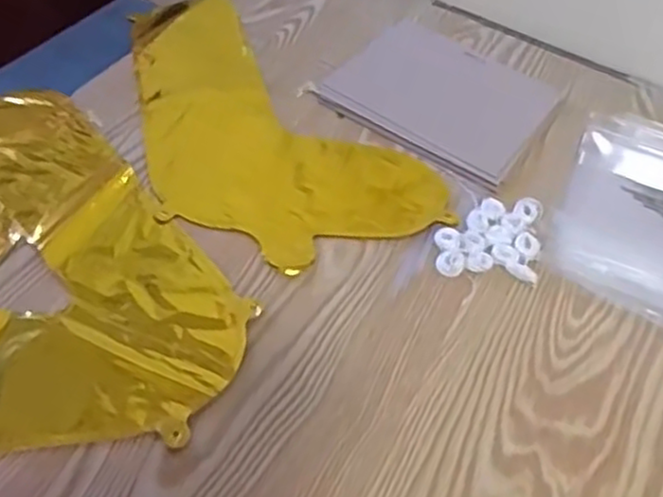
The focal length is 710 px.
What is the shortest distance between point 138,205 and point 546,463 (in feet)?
1.13

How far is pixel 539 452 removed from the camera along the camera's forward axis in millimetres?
495

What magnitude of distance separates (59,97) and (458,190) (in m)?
0.39

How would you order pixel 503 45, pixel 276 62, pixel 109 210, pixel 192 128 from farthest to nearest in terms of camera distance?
pixel 503 45
pixel 276 62
pixel 192 128
pixel 109 210

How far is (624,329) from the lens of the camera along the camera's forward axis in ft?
1.88

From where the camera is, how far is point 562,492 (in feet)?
1.57

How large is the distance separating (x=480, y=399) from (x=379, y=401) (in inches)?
2.79

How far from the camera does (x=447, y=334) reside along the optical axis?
1.783 feet

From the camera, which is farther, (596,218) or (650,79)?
(650,79)

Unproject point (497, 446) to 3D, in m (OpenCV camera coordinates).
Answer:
(0.105, 0.124, 0.492)

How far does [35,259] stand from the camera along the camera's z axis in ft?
1.72

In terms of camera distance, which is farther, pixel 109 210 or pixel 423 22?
pixel 423 22

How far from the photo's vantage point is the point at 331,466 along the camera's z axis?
0.47m

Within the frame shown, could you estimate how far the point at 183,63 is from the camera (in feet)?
2.30

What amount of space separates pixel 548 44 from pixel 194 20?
1.350ft

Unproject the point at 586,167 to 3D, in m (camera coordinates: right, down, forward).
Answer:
(0.238, -0.080, 0.686)

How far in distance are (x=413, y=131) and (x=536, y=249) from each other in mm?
169

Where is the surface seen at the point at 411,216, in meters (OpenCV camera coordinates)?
(0.066, -0.030, 0.609)

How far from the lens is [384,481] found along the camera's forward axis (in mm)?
465

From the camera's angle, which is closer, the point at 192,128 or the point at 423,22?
the point at 192,128

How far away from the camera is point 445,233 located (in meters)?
0.59

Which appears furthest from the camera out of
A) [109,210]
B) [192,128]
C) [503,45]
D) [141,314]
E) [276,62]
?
[503,45]

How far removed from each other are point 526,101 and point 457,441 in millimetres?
395
